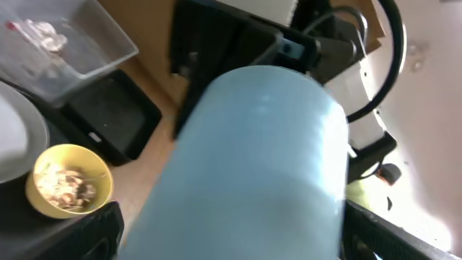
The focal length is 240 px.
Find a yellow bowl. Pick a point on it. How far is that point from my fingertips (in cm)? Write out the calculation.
Where the fingertips would meet: pixel (229, 213), depth ≈ 9.5 cm
Yellow bowl: pixel (66, 156), depth ≈ 39.4 cm
Forward = object depth - fingertip depth = 39.4 - 9.5 = 29.9 cm
Right of the fingertips ≈ -27.9 cm
Down from the fingertips ≈ 1.1 cm
Distance = sqrt(forward^2 + right^2 + down^2) = sqrt(29.9^2 + (-27.9)^2 + 1.1^2) = 40.9 cm
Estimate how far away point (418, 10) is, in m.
1.930
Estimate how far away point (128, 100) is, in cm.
67.8
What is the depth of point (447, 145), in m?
2.323
